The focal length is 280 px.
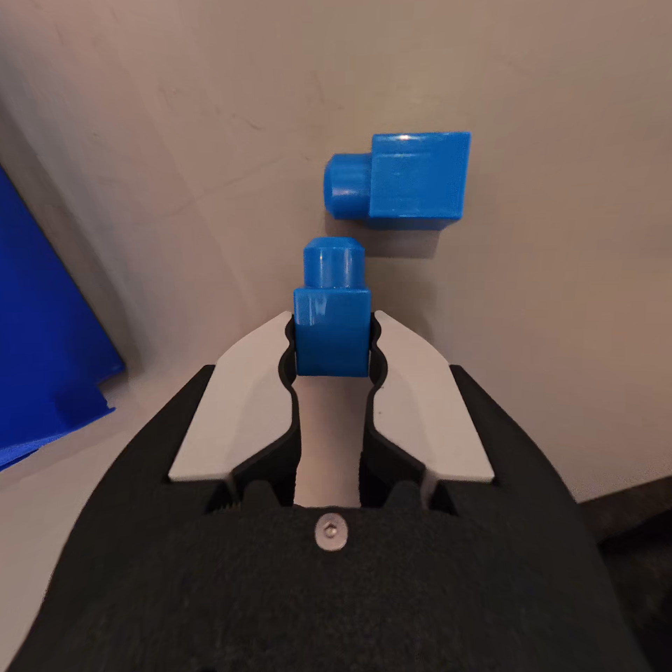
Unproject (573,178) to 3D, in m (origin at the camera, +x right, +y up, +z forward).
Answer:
(0.113, 0.075, 0.134)

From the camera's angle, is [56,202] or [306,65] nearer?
[306,65]

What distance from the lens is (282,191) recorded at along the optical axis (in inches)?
5.82

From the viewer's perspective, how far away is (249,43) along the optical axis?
0.444 ft

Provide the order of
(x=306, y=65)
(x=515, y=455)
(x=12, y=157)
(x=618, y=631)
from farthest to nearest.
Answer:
1. (x=12, y=157)
2. (x=306, y=65)
3. (x=515, y=455)
4. (x=618, y=631)

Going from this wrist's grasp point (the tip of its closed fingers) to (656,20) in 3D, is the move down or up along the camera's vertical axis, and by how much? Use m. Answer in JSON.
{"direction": "up", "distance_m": 0.124}

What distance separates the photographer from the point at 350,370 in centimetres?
12.0

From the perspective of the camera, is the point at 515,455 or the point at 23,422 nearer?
the point at 515,455

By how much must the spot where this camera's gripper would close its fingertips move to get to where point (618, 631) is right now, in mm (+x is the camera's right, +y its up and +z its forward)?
(43, -53, -101)

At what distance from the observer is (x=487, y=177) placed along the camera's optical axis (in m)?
0.14

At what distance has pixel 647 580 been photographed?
9.00 inches

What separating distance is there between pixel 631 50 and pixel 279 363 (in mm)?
200

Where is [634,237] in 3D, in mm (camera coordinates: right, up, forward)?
(144, 48, 137)

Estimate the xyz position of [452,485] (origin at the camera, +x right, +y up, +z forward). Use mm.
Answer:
(25, -32, 60)

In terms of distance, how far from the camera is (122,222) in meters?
0.16

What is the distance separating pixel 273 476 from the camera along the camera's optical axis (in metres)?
0.07

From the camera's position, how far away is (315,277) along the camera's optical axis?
11.5 centimetres

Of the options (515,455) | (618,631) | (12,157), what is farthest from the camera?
(12,157)

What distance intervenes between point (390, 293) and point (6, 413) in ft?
0.56

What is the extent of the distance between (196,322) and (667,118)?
0.822 feet

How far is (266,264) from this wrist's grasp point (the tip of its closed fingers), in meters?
0.05

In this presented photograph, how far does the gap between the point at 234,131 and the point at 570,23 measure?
0.518 ft

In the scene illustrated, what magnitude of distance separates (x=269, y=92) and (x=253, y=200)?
0.164 feet

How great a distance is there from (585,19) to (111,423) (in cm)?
32.9

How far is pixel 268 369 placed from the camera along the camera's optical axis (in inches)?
3.57

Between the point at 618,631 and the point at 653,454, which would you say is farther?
the point at 653,454

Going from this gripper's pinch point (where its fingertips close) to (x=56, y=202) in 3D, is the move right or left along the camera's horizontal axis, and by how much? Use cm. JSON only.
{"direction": "left", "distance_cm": 15.8}
